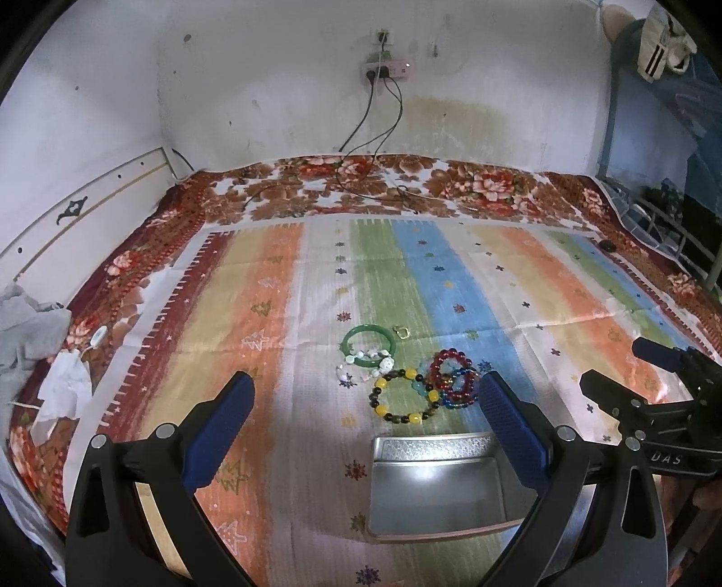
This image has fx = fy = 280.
Question: Check whether the distance from the camera to point 400,523 exceeds 10 centimetres. True or false?
Answer: True

Question: In three-dimensional space, how far apart are point 524,508 and point 341,263? Answer in a sentence.
Answer: That's roughly 50.0 centimetres.

Question: how far is it point 469,496 to point 243,497
Tell me briefly.
Answer: Estimated: 22.6 centimetres.

Question: depth of point 243,497
Answer in a sentence.
Answer: I'd estimate 20.1 centimetres.

Question: How far from the camera would you say point 524,508 is? Tell me briefly.
Answer: Somewhere near 18.7 centimetres.

